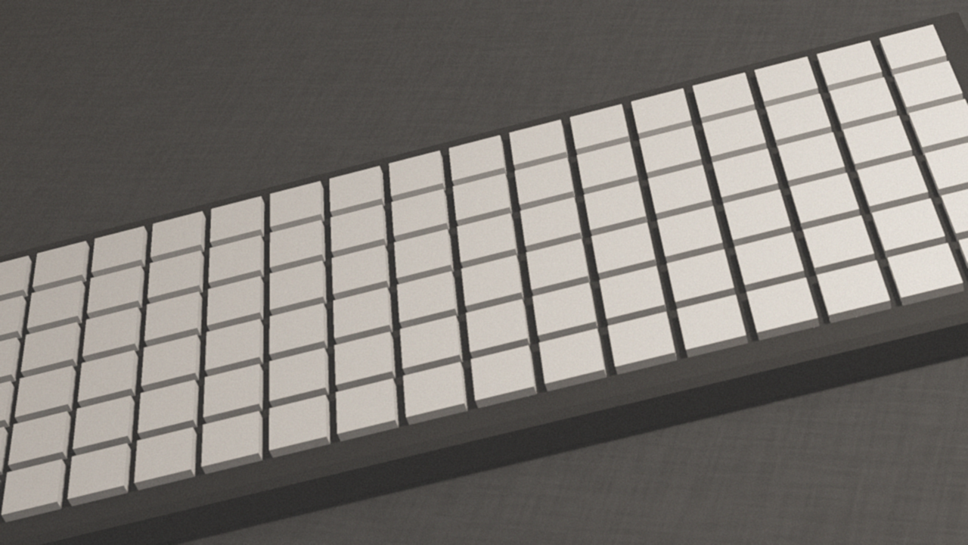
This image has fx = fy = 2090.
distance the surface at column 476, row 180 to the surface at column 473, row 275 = 5 cm
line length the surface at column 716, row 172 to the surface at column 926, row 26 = 9 cm
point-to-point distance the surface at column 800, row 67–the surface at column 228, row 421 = 20 cm
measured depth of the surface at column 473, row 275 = 59 cm
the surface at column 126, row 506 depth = 56 cm
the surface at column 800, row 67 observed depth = 62 cm
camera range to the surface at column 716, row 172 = 60 cm
